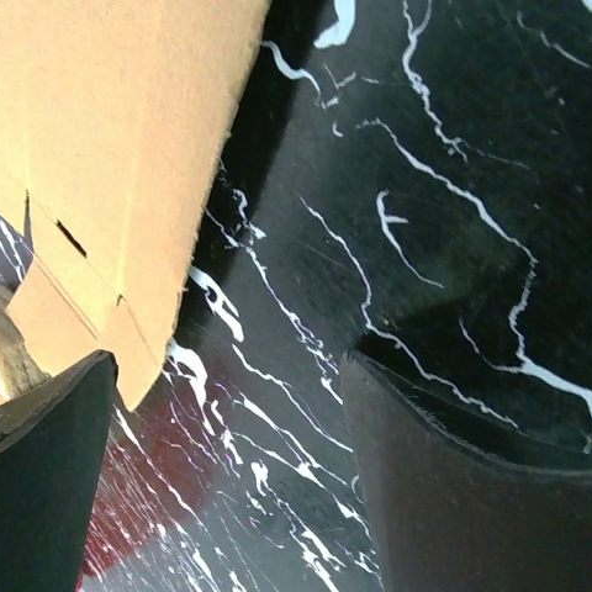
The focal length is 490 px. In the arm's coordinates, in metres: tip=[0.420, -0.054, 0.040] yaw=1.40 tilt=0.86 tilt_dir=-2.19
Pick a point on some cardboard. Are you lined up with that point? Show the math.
Cardboard: at (95, 107)
Spot straight below the gripper: (290, 327)
Gap right in the image: about -0.099 m
Gap up in the image: about 0.063 m
Image right, in the arm's axes = (cos(yaw), sin(yaw)) = (cos(1.40), sin(1.40)) = (0.170, 0.985)
Image up, in the arm's axes = (-sin(yaw), cos(yaw)) = (-0.985, 0.170)
Move = gap right * image right + gap up * image up = -0.099 * (0.170, 0.985) + 0.063 * (-0.985, 0.170) = (-0.079, -0.087) m
Target = tip + move = (0.420, -0.054) + (-0.079, -0.087) = (0.341, -0.141) m
Length of the move = sqrt((-0.079)^2 + (-0.087)^2) = 0.118 m
Lined up (within 0.02 m)? 0.118 >= 0.02, so no
